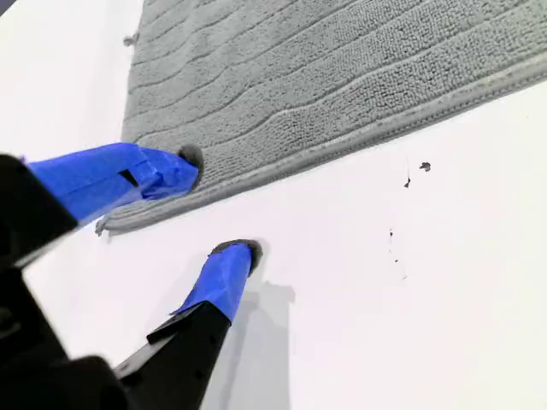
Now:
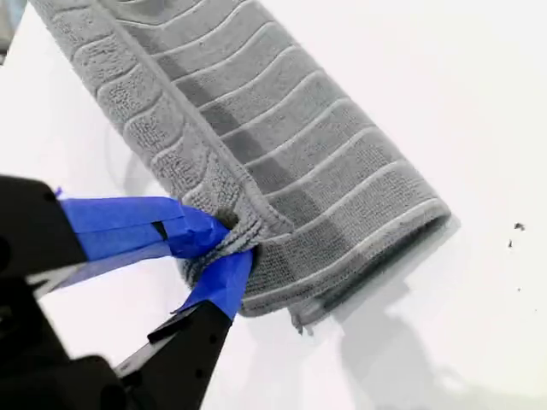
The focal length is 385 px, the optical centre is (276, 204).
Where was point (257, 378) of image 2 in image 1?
[96, 254]
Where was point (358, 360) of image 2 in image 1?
[198, 258]
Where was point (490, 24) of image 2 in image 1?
out of view
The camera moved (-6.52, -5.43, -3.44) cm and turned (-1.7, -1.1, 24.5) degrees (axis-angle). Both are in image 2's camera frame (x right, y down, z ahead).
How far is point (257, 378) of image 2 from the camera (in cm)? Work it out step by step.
In image 1: (96, 254)
Lens distortion: small
With the camera's turn undone = (96, 254) rotated by (1.7, 1.1, -24.5) degrees = (140, 310)
Shift in x = 140 - 257 = -117 px
Pixels from centre = 140 - 276 = -136 px
Depth = (focal length * move right - pixels from centre * move ahead) / shift = (385 * (-6.52) - (-136) * (-3.44)) / (-117) = (-2510.2 - 467.84) / (-117) = -2978.04 / (-117) = 25.5 cm
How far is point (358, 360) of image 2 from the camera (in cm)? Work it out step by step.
In image 1: (198, 258)
Lens distortion: small
With the camera's turn undone = (198, 258) rotated by (1.7, 1.1, -24.5) degrees = (233, 272)
Shift in x = 233 - 358 = -125 px
Pixels from centre = 233 - 276 = -43 px
Depth = (focal length * move right - pixels from centre * move ahead) / shift = (385 * (-6.52) - (-43) * (-3.44)) / (-125) = (-2510.2 - 147.92) / (-125) = -2658.12 / (-125) = 21.3 cm
